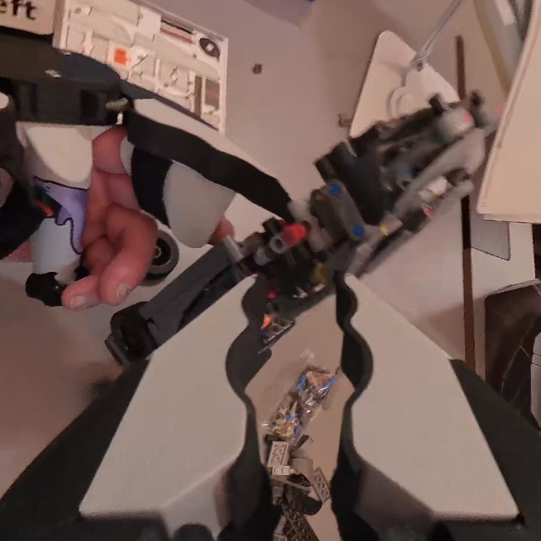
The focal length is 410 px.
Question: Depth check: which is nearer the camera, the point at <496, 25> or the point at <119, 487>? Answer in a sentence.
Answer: That's the point at <119, 487>.

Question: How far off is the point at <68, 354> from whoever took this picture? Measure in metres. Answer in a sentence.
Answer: I'd estimate 0.324 metres.

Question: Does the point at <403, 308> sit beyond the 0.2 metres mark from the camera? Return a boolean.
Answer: True

